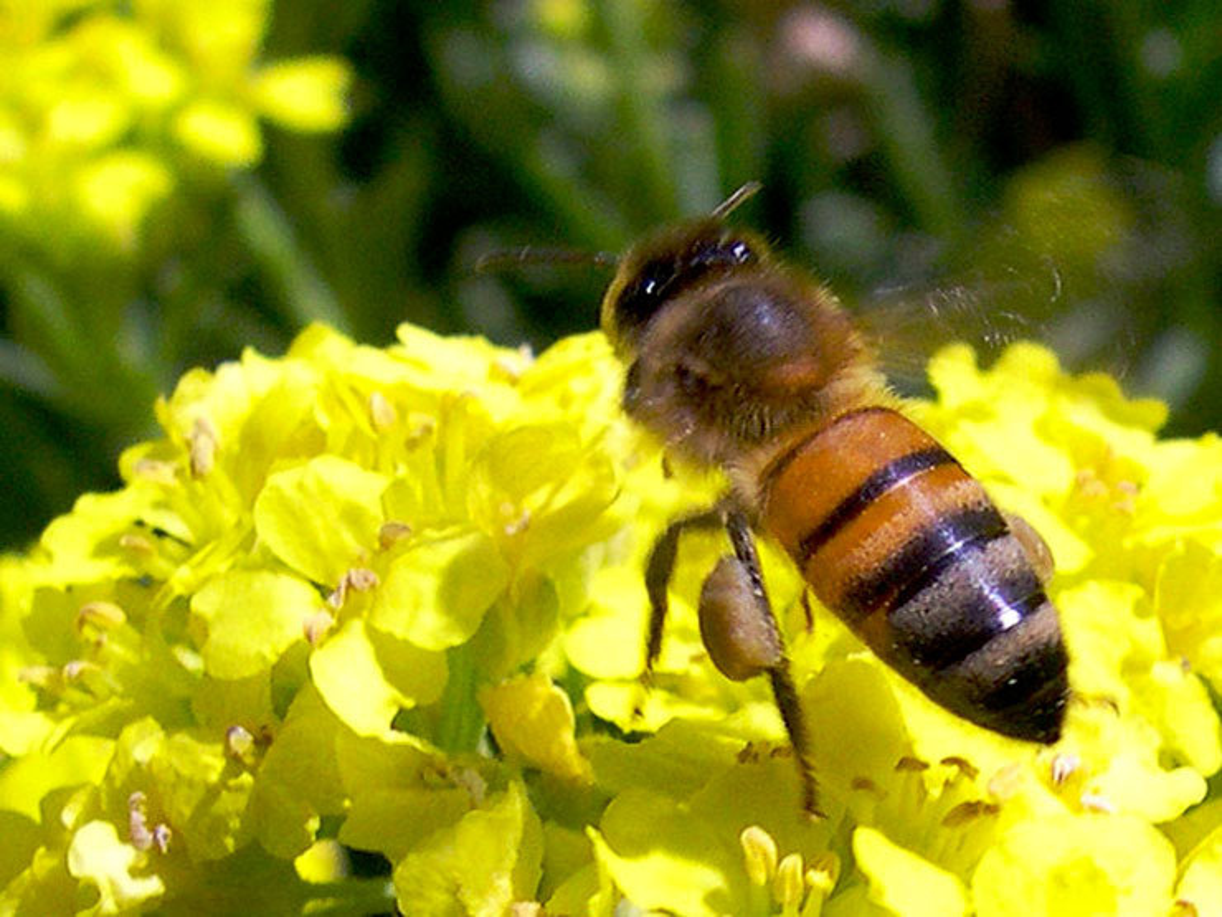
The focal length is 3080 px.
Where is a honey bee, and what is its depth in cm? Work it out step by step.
Pixel: (824, 486)
Opposite edges: (631, 248), (1027, 739)
Span in the image = sqrt((1027 - 631)^2 + (739 - 248)^2) = 631 px
True span: about 1.2 cm
Depth = focal length * true span / span in the image = 3080 * 1.2 / 631 = 5.9 cm
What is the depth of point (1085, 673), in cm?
6.3
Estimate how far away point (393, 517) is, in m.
0.064
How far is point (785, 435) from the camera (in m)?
0.062
